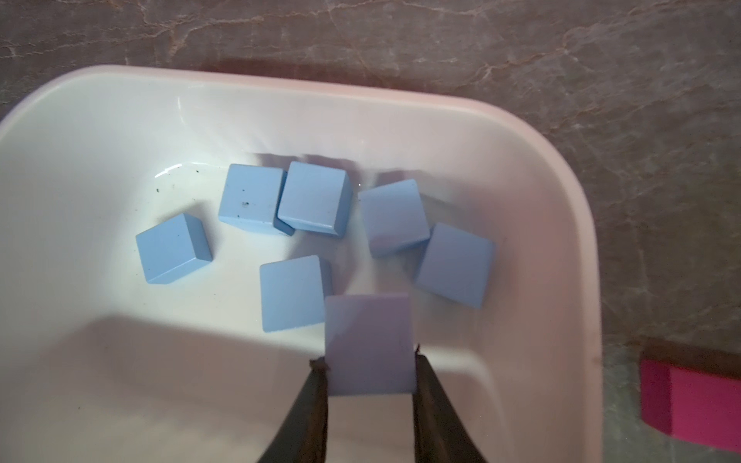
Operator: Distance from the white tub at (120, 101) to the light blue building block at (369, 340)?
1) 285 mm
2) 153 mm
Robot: 2
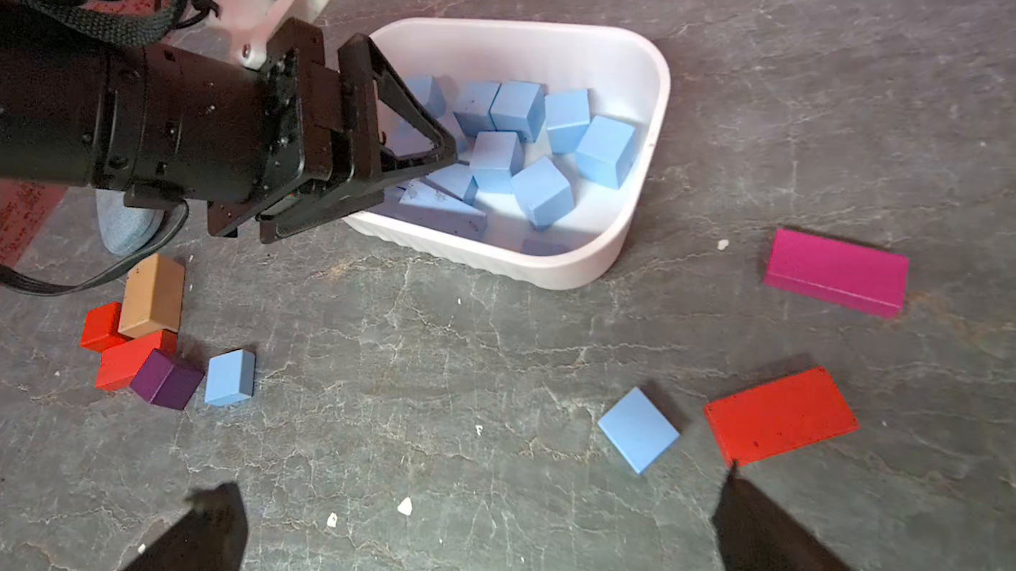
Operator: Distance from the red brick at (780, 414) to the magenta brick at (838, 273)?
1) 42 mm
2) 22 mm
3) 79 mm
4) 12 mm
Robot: 3
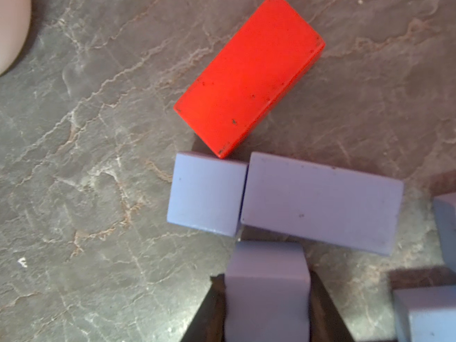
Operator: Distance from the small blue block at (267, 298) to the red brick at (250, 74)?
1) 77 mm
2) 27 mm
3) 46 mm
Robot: 1
